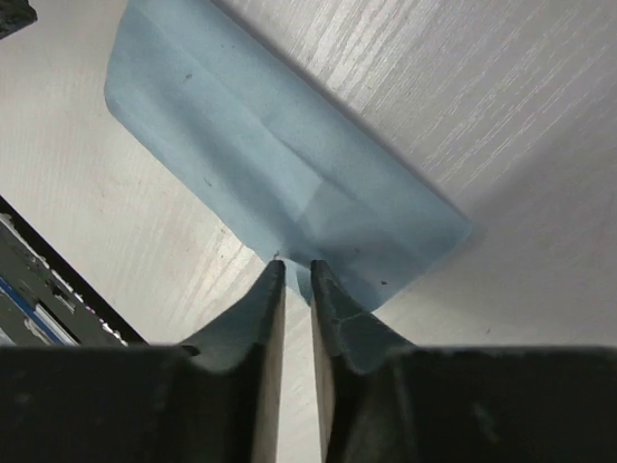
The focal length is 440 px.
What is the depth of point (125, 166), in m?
0.190
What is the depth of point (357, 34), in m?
0.118
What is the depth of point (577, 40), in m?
0.094
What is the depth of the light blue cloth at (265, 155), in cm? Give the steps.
Real span: about 13.8 cm
Edges: (118, 29), (411, 280)
Span in the image = sqrt((411 - 118)^2 + (280 - 29)^2) = 386 px
Depth = focal length * real span / span in the image = 440 * 13.8 / 386 = 15.7 cm
